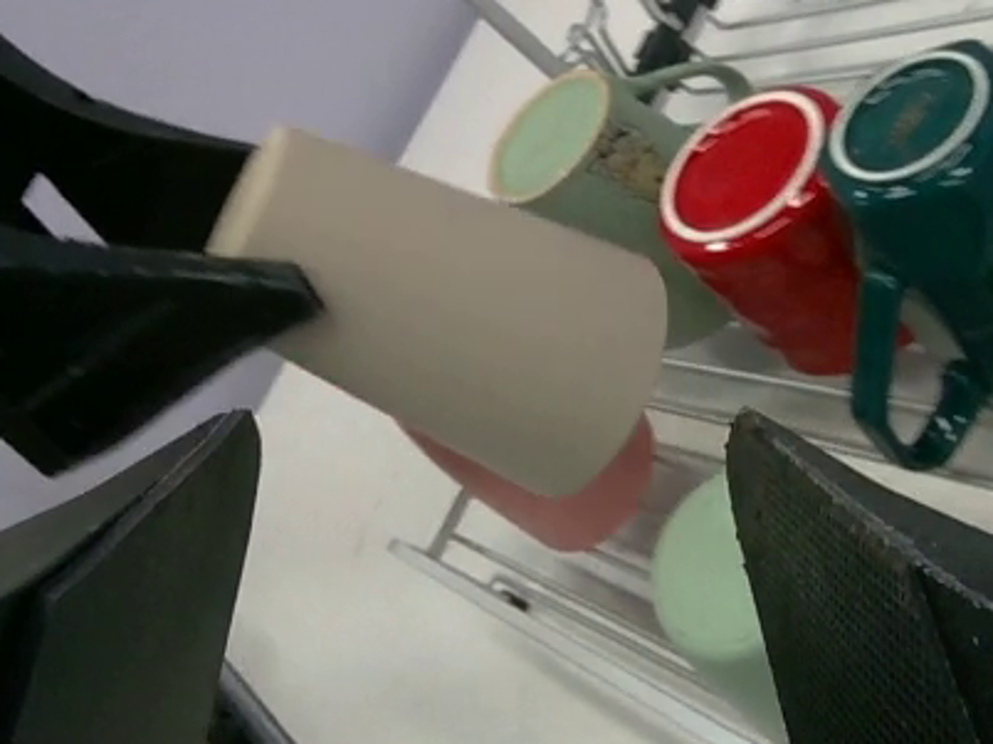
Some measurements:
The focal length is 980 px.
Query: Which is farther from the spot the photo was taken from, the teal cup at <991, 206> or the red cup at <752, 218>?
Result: The red cup.
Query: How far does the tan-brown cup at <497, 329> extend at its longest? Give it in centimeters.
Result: 13.2 cm.
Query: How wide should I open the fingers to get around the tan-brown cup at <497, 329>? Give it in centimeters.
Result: 6.7 cm.
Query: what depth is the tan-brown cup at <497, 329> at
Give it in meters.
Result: 0.270 m.
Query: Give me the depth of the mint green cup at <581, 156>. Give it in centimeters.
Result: 40.1 cm.
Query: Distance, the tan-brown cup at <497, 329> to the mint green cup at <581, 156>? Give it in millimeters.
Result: 149 mm.
